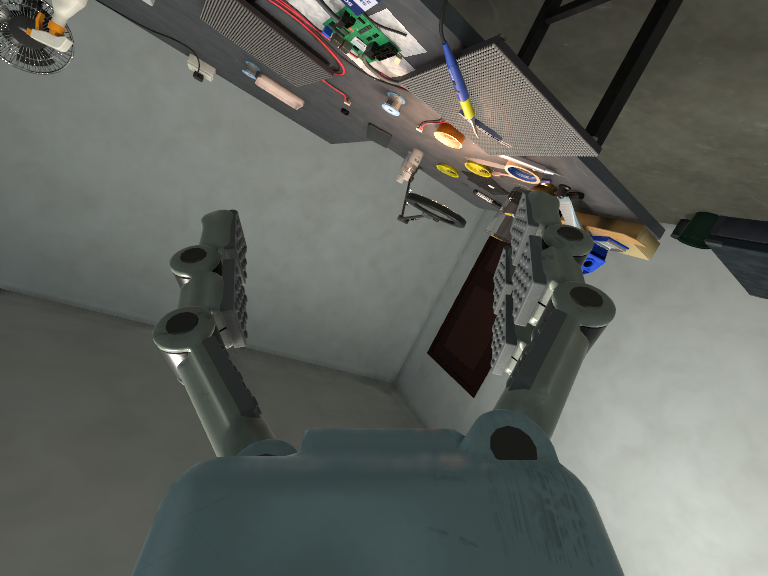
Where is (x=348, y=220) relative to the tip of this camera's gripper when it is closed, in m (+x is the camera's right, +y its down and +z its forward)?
(-0.368, -0.683, 3.498)

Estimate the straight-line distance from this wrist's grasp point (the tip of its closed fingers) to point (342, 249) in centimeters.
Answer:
362.6

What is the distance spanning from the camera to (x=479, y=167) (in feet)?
3.01

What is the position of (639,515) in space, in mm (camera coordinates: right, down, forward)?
(1598, 1423, 2181)

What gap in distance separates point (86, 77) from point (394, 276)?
308.6 centimetres

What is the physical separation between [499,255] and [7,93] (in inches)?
166.09

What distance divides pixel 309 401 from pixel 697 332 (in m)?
3.00

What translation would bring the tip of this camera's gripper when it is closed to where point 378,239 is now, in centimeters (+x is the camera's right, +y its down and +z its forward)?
(-5.8, -51.4, 371.0)

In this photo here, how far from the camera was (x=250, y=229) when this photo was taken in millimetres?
3283

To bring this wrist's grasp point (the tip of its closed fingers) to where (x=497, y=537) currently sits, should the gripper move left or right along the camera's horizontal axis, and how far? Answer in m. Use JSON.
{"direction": "right", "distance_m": 0.018}

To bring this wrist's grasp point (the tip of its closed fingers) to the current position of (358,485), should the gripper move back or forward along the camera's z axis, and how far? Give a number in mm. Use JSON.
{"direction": "back", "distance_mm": 93}

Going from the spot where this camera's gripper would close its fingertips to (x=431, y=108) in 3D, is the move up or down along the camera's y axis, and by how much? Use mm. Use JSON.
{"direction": "up", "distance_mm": 316}

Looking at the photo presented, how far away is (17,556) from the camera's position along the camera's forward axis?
51.45 inches

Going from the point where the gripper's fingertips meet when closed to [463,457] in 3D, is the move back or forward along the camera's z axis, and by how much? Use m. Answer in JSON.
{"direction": "back", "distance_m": 0.087}

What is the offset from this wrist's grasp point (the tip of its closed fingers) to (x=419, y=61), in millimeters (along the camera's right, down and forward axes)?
(60, -344, 419)

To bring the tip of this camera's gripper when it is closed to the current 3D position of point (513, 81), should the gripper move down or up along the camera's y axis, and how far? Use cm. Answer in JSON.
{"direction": "up", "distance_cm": 24.6}

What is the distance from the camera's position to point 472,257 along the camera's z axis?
164.92 inches

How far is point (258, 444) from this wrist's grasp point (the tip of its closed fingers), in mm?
94

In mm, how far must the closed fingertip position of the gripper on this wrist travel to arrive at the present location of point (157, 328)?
84

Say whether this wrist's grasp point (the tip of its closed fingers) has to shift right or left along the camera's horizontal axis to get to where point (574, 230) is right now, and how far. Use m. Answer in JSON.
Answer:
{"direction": "right", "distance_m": 0.063}
